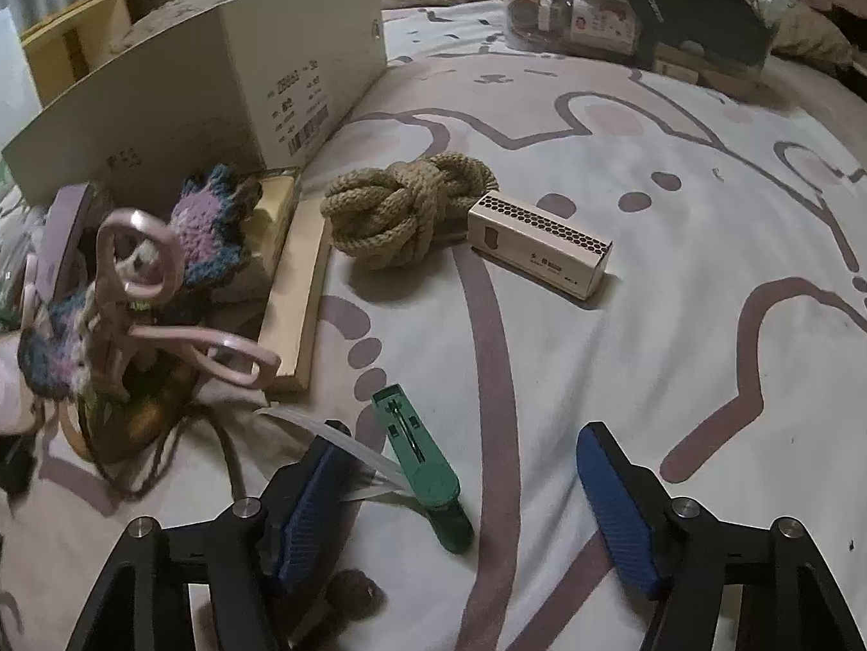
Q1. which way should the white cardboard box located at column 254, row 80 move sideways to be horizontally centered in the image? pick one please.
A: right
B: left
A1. A

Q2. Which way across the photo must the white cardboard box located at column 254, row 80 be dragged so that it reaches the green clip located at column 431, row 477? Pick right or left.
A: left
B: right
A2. B

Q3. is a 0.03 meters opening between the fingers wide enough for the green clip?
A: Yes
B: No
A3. A

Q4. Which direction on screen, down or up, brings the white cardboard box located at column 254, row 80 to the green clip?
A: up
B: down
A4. B

